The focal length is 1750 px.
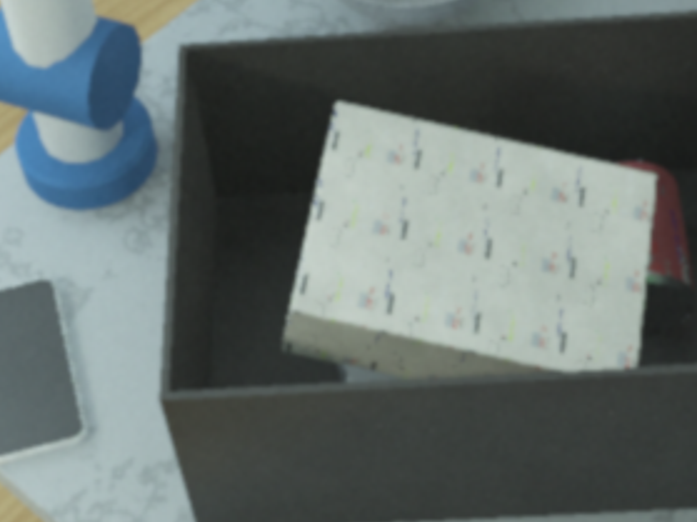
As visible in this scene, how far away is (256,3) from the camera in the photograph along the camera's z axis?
1.51 meters

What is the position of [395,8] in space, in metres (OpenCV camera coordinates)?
(0.038, -0.202, 1.408)

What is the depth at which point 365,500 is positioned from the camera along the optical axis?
45.96 inches

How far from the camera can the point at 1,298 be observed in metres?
1.32

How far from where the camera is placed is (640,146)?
1335 mm

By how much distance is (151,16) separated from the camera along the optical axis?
2.68m

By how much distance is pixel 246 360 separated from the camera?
128.0 cm

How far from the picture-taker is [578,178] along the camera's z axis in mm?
1181

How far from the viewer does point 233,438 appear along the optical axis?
3.613ft
